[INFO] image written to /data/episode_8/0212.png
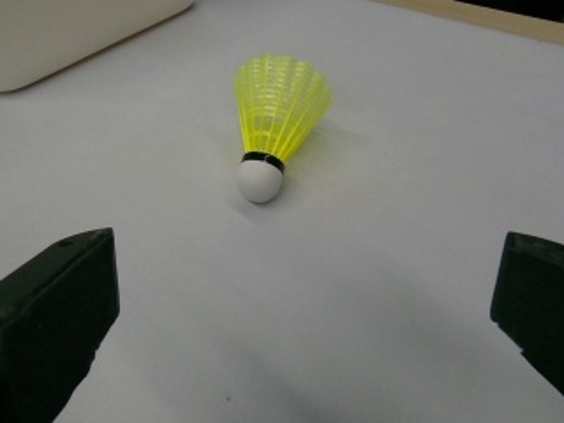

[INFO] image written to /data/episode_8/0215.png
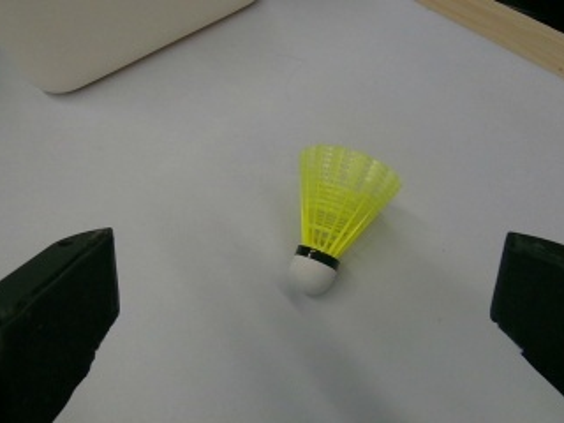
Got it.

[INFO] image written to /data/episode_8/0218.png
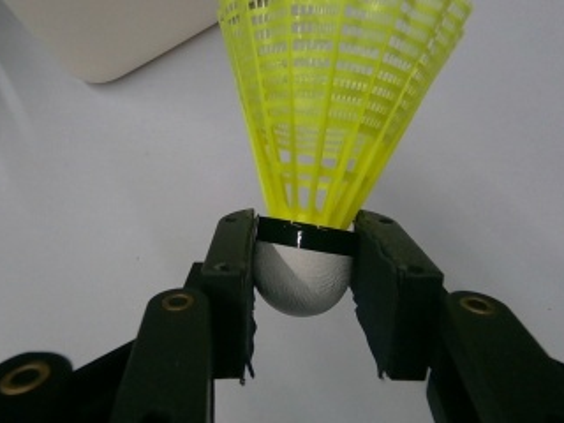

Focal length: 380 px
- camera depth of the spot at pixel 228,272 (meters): 0.071
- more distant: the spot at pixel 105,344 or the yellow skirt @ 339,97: spot at pixel 105,344
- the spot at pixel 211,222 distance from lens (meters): 0.236
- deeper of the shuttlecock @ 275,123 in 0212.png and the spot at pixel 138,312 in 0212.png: shuttlecock @ 275,123 in 0212.png
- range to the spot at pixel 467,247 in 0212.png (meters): 0.200
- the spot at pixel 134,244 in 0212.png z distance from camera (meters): 0.215
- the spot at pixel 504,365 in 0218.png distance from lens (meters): 0.054
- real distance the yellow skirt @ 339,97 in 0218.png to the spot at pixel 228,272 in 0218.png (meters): 0.038
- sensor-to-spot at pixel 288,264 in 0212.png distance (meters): 0.200
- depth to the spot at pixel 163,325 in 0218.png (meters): 0.060
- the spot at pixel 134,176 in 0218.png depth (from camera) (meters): 0.251
